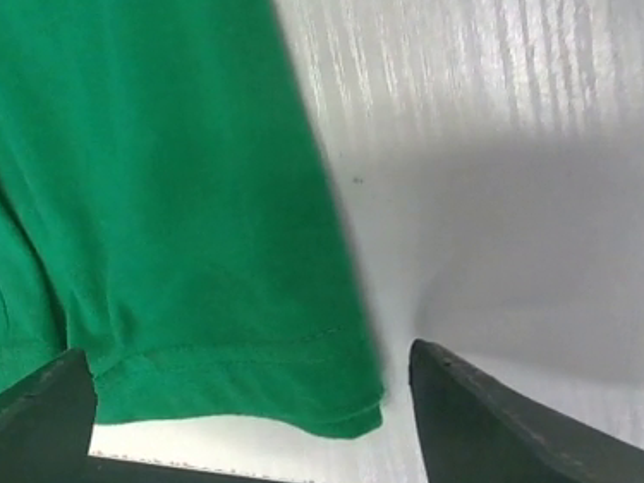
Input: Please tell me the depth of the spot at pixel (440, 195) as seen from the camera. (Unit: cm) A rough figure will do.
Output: 16 cm
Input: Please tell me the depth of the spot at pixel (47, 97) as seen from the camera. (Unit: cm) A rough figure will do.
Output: 18 cm
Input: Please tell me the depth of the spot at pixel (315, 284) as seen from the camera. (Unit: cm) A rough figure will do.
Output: 17 cm
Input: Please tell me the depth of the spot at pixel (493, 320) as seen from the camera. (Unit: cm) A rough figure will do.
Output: 16 cm
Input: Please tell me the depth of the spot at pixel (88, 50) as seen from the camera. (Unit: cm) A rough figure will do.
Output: 17 cm
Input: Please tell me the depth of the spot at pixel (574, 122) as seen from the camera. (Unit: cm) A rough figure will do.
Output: 14 cm
